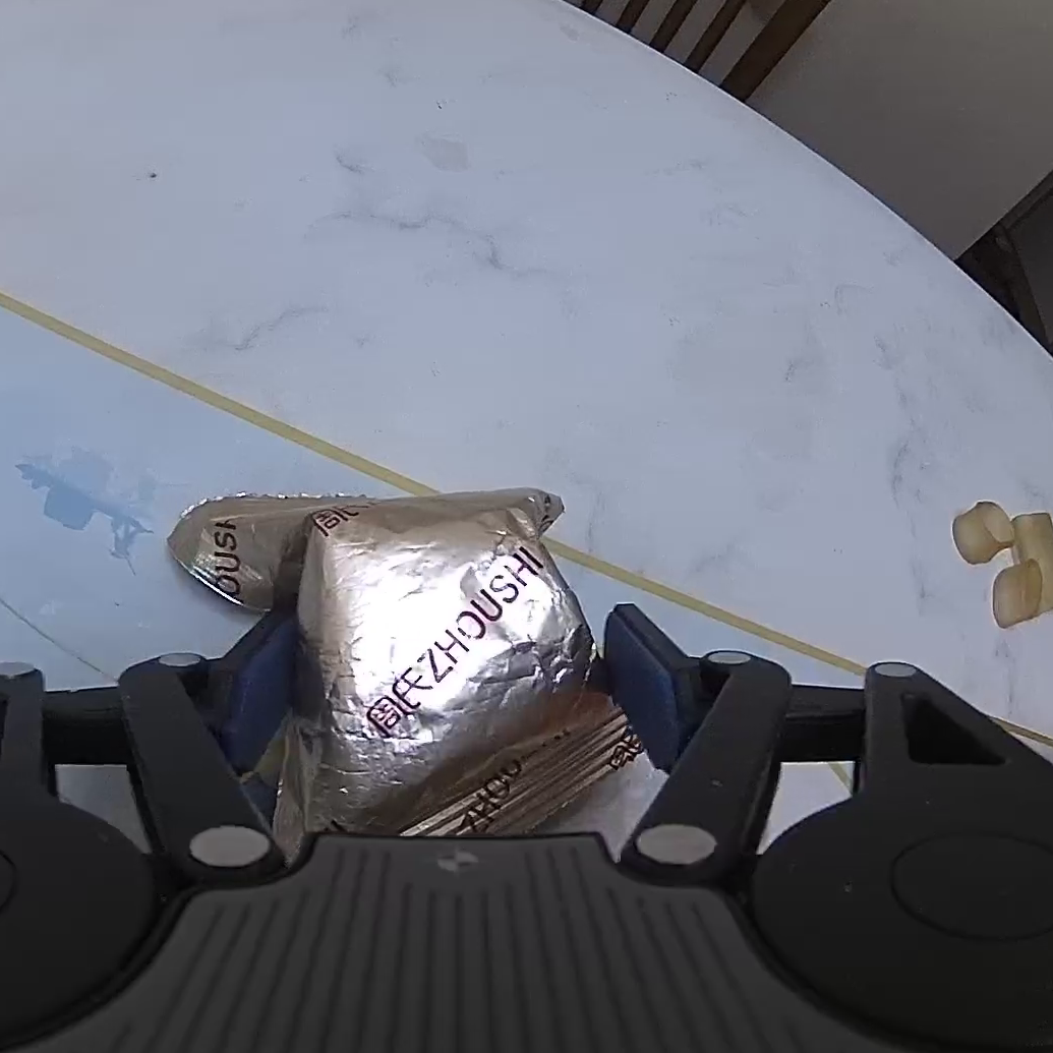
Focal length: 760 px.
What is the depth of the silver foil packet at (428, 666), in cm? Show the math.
Actual size ≈ 5.6 cm
Edge pixels: (297, 681), (592, 648)
Apparent size = √((592 - 297)² + (681 - 648)²) = 297 px
Distance from the camera = focal length · actual size / apparent size = 760 · 5.6 / 297 = 14.3 cm
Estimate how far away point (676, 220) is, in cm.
30.0
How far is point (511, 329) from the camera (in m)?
0.239
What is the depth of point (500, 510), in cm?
15.1
